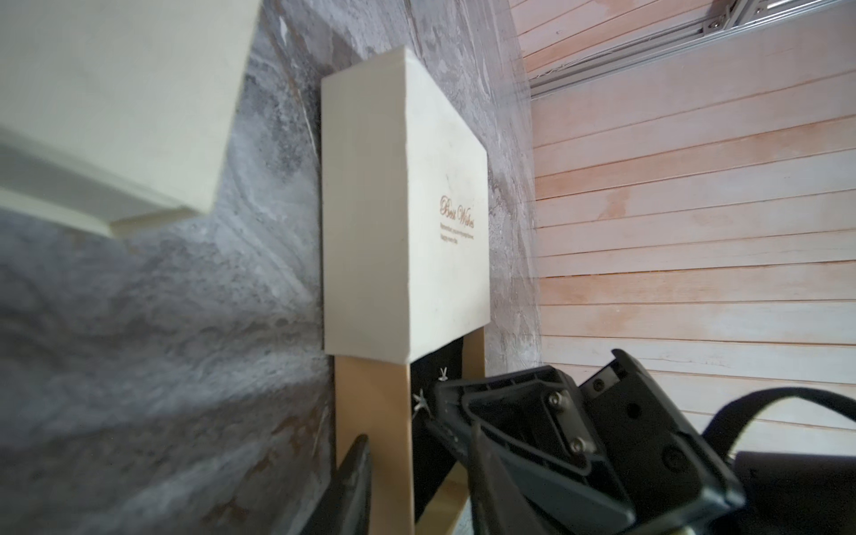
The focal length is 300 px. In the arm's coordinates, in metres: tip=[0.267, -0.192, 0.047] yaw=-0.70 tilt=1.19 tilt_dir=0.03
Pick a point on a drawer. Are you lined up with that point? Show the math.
Drawer: at (372, 417)
Where the gripper would land, going straight down: (344, 429)
Gap right in the picture ≈ -0.007 m, ignoring height (the point only appears right of the landing spot because of the viewpoint)
Gap up in the picture ≈ 0.007 m
Picture right, in the arm's axes = (cos(yaw), sin(yaw)) = (cos(-0.70), sin(-0.70)) = (0.765, -0.644)
Picture up, in the arm's axes = (-sin(yaw), cos(yaw)) = (0.644, 0.765)
Move = gap right × picture right + gap up × picture up = -0.007 × (0.765, -0.644) + 0.007 × (0.644, 0.765) = (-0.001, 0.010) m
Target = tip + move = (0.267, -0.192) + (-0.001, 0.010) = (0.266, -0.182) m
Length of the move = √((-0.001)² + 0.010²) = 0.010 m
Lined up (within 0.02 m)? 0.010 < 0.02, so yes
